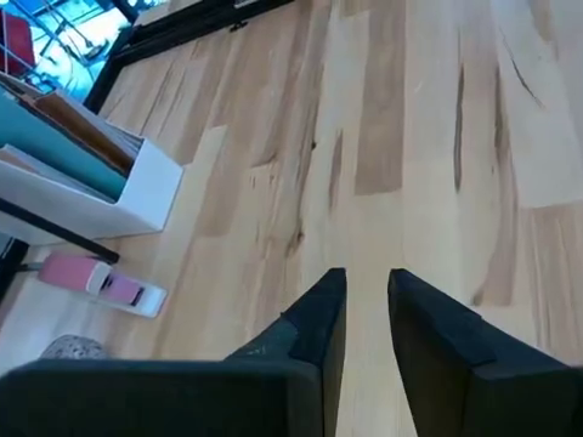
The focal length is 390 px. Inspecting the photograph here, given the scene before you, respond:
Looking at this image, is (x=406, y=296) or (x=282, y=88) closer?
(x=406, y=296)

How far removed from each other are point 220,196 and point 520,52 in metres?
0.325

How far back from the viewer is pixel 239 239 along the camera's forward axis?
0.393 m

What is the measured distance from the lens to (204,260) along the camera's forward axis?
40.3 centimetres

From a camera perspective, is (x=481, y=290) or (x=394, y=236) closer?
(x=481, y=290)

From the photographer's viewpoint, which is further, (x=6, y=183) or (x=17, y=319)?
(x=17, y=319)

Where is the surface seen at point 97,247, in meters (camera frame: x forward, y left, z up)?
(0.446, 0.211, -0.031)

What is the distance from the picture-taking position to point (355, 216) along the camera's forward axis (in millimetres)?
339

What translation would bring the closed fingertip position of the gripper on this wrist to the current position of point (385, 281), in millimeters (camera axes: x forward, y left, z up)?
(188, -53, -28)

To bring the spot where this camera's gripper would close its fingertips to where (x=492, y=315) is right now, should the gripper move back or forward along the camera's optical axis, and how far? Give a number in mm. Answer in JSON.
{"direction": "forward", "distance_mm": 141}

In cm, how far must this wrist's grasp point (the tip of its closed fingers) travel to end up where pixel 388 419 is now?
18.4

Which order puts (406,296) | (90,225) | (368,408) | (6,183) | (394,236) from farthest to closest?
(90,225) → (6,183) → (394,236) → (368,408) → (406,296)

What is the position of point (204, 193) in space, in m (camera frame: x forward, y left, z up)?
(0.454, 0.097, 0.028)

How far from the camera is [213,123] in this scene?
1.687 ft

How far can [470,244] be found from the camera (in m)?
0.278

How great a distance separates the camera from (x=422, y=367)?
0.230 ft

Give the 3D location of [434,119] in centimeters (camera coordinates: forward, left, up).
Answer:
(34.8, -13.0, 9.0)

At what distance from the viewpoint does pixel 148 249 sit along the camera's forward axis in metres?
0.453

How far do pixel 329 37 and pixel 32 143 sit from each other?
345mm

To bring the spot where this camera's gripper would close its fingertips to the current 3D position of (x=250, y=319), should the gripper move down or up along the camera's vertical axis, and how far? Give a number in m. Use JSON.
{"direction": "down", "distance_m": 0.067}

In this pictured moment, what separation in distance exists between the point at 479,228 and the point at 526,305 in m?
0.064

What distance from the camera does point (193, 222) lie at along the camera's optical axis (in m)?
0.439

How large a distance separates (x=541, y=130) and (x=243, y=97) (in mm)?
346

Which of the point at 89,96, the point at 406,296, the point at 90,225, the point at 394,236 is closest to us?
the point at 406,296

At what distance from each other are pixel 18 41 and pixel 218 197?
3784 mm

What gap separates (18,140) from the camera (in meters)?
0.388

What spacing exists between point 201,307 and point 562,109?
1.156ft
